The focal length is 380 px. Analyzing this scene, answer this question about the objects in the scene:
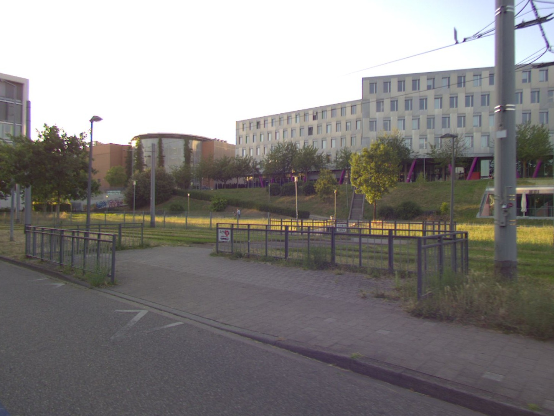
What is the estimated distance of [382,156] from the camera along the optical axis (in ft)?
137

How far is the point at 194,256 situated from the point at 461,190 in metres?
54.7

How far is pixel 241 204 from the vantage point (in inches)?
2926

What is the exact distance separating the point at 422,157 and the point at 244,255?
228ft

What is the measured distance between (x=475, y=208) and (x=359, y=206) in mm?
17103

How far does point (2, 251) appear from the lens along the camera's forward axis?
47.7 feet

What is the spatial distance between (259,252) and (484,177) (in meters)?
72.4

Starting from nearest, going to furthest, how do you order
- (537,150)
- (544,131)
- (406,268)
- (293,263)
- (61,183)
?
(406,268) → (293,263) → (61,183) → (537,150) → (544,131)

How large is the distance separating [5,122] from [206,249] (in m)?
73.2

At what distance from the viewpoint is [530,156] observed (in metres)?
59.5

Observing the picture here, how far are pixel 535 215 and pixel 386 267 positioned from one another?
46436 mm

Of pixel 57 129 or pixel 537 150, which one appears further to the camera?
pixel 537 150

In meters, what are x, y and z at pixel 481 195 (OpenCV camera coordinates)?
(29.08, -1.67, 53.90)

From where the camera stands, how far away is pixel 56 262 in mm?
9794

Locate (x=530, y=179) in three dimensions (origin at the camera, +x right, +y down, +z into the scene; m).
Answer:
(36.74, -3.97, 54.94)

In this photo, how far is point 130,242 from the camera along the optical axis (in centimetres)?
1634

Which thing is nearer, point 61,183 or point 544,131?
point 61,183

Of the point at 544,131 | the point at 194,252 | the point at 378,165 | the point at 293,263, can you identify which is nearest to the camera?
the point at 293,263

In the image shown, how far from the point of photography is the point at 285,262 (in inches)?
383

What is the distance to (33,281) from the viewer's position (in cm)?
876

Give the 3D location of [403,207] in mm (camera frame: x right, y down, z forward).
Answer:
(17546, -58, 52673)

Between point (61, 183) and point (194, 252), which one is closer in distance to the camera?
point (194, 252)

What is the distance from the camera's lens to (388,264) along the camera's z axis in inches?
357
